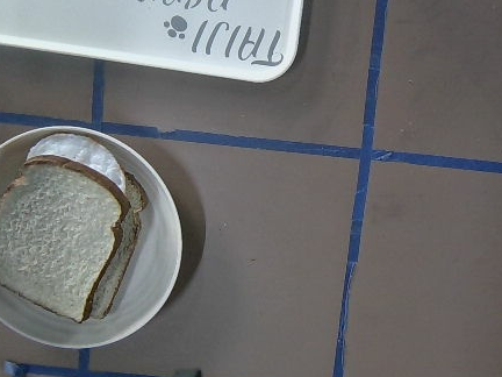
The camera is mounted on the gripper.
Q: is the bread near (x=51, y=242) thinner than 2 inches across
A: Yes
B: No
A: B: No
Q: dist the bread near (x=51, y=242) to the plate near (x=150, y=277)?
A: 3 inches
B: 6 inches
C: 10 inches
D: 2 inches
A: A: 3 inches
